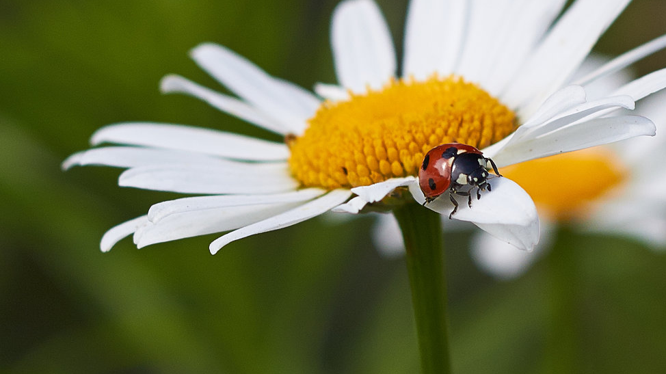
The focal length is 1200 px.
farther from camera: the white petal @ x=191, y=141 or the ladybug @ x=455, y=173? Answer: the white petal
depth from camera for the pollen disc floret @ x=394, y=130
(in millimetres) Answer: 95 mm
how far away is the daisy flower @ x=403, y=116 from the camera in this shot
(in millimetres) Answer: 97 mm
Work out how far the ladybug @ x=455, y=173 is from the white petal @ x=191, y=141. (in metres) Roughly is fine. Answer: 0.03 m
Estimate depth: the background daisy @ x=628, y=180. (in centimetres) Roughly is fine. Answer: 16 cm
